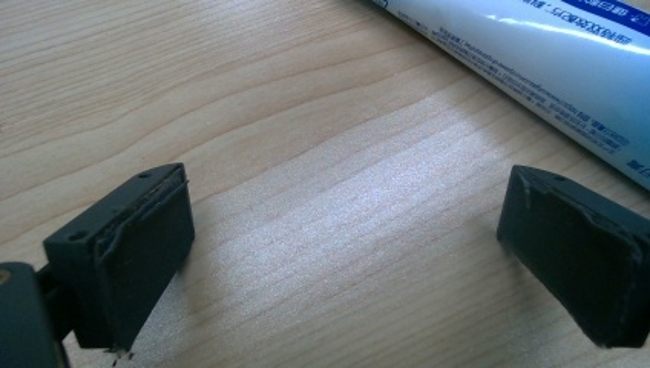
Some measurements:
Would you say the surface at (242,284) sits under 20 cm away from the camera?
Yes.
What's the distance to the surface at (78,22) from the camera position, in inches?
It's 5.1 in away.
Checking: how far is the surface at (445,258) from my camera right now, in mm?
Close to 97 mm.
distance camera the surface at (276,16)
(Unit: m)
Depth: 0.134 m.
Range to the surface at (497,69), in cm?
Depth: 11.0 cm.
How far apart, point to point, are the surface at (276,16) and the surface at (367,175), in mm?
Just about 78 mm.
